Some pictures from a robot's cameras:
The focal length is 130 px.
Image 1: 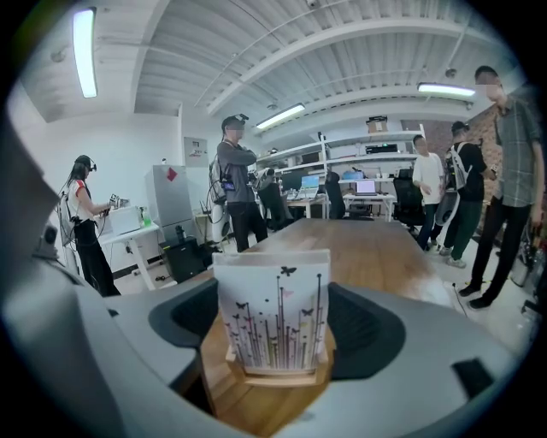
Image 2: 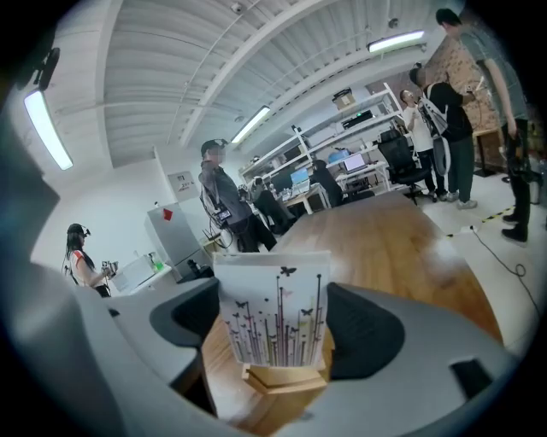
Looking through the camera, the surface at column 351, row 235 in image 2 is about 0.40 m away.
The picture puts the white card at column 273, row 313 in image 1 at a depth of 0.07 m.
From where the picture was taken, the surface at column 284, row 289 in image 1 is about 0.07 m away.
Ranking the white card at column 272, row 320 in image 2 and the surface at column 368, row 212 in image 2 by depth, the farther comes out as the surface at column 368, row 212 in image 2.
